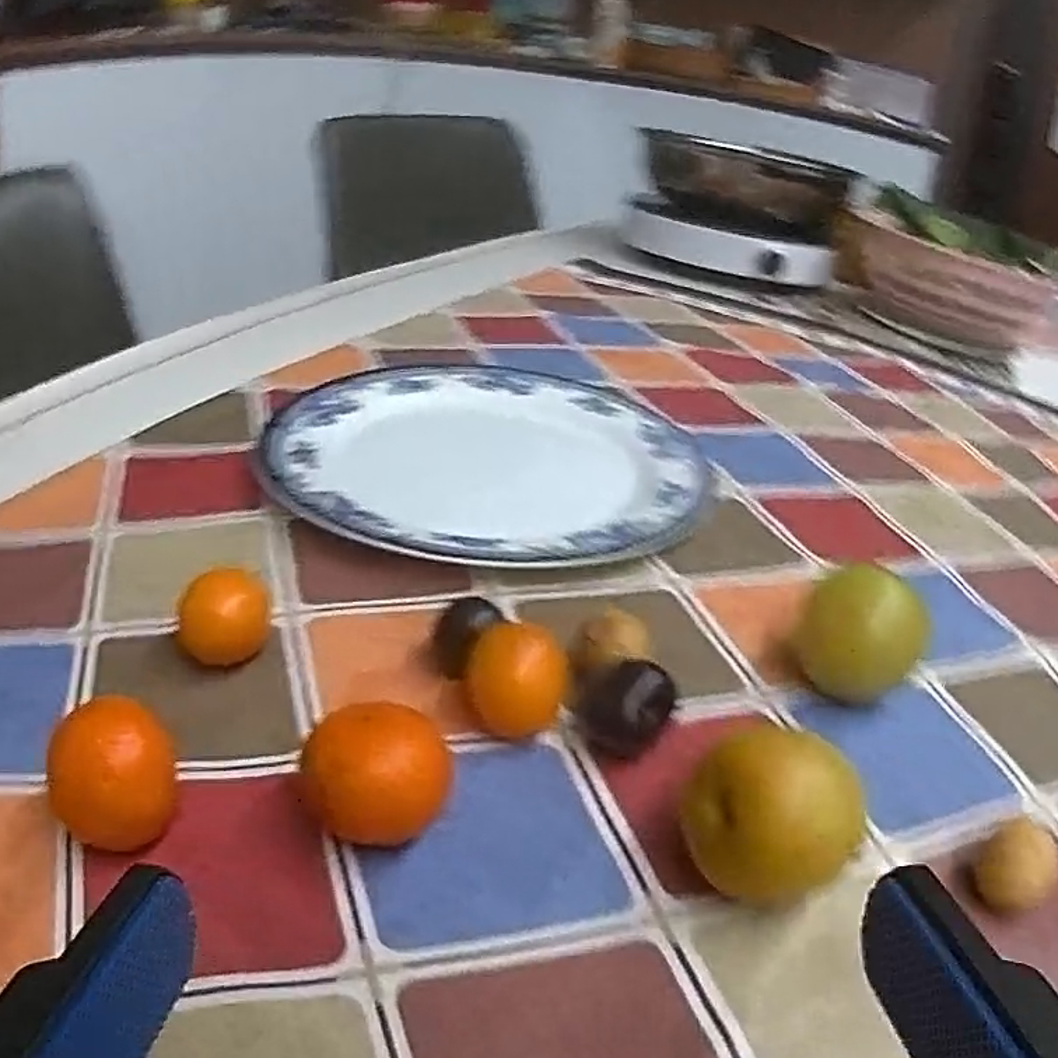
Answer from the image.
From this photo, how wide is the pear? Answer in a sentence. -> The real width of the pear is roughly 4.8 cm.
I want to know how far the small brown fruit is from the camera. Answer in a sentence. -> The small brown fruit has a depth from the camera of 21.5 cm.
Give the 3D distance separating the pear @ [773, 810] and the small brown fruit @ [1015, 864]. Answer in a sentence. -> The straight-line distance between the pear and the small brown fruit is 8.7 cm.
